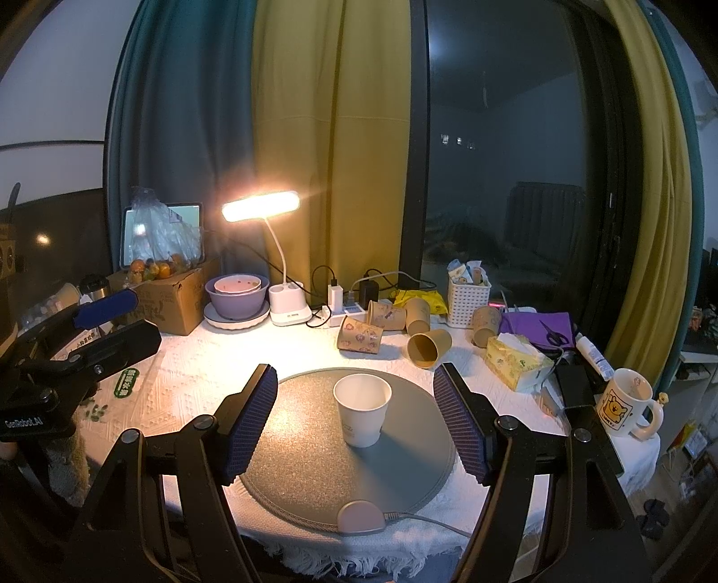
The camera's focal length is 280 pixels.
Give me the depth of the white basket at pixel 469,298. Roughly is fine.
It's roughly 63 centimetres from the lens.
For this image, determine the depth of the tissue pack at pixel 516,361. Roughly is fine.
About 42 centimetres.
Estimate the camera's range to the round grey mat at pixel 305,467. Roughly is fine.
Close to 29 centimetres.
Estimate how far from the lens the white paper cup at pixel 361,415 is. Roughly is fine.
I'd say 30 centimetres.
Find the depth of the point at 247,515. Roughly is fine.
It's roughly 22 centimetres from the lens.
Tell me if the cardboard box at pixel 175,301 is nearer to the camera than 100 centimetres. Write 1 for yes and 0 for no.
1
So which is further, the lit desk lamp at pixel 263,206 or the point at 225,447?
The more distant is the lit desk lamp at pixel 263,206.
